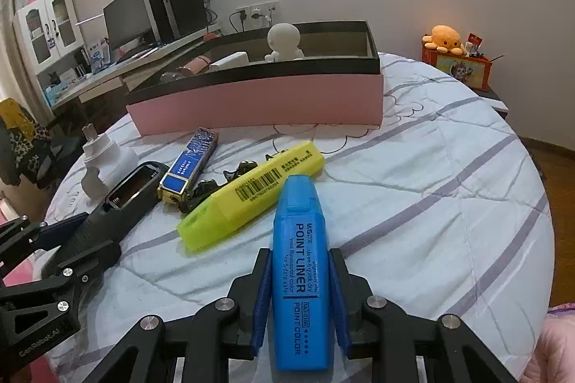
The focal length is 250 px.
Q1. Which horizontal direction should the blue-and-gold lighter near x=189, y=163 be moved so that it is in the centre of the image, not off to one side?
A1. right

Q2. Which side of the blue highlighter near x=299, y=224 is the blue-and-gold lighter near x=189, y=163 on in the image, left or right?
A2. left

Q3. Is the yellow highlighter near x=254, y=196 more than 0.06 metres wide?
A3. no

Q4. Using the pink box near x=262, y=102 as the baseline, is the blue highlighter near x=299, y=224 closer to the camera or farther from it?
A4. closer

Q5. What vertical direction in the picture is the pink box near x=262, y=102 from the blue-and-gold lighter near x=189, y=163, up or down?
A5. up

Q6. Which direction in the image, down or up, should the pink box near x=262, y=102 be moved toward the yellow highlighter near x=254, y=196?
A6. down

